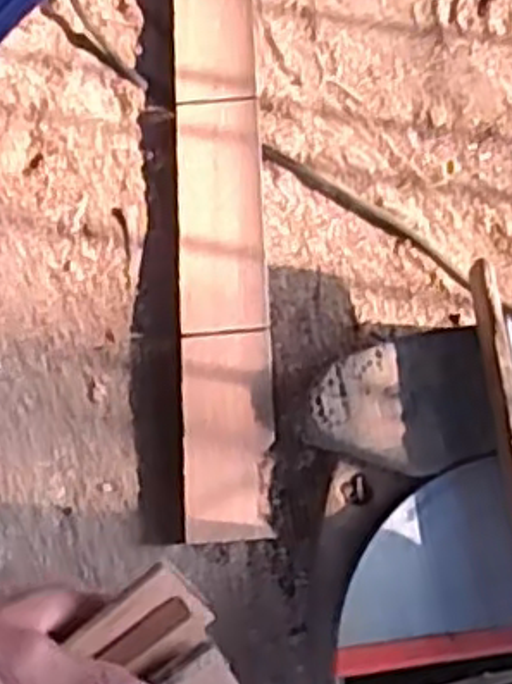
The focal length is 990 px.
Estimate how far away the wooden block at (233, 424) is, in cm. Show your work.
Edges: (226, 332), (230, 541)
Physical span: about 12.7 cm
Span in pixels = sqrt((230 - 226)^2 + (541 - 332)^2) = 209 px
Distance from the camera = focal length * physical span / span in pixels = 990 * 12.7 / 209 = 60.2 cm
